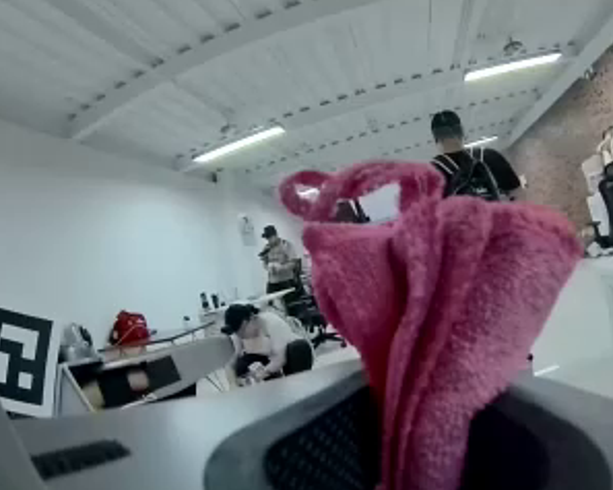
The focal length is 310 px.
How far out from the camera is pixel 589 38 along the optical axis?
220.6 centimetres

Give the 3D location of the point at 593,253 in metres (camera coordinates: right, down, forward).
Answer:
(3.771, 0.231, 3.031)

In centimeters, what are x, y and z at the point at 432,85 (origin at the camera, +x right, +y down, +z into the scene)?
(148.6, -200.3, 335.0)

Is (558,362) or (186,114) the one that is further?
(186,114)

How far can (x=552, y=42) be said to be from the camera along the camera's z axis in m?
2.553

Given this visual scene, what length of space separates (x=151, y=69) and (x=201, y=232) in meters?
2.644

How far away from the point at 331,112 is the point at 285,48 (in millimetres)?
1338

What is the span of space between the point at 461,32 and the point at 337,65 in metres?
1.377

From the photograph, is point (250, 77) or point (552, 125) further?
point (552, 125)

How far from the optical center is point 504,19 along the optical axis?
224.2 cm

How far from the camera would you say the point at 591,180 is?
2850mm

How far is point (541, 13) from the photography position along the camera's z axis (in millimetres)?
2057

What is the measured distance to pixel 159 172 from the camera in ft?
14.030

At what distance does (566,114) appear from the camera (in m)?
3.263

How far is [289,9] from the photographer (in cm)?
209.6

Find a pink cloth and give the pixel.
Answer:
(440, 317)

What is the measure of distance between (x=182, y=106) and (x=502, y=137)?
20.085 ft

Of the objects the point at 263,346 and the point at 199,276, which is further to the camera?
the point at 199,276
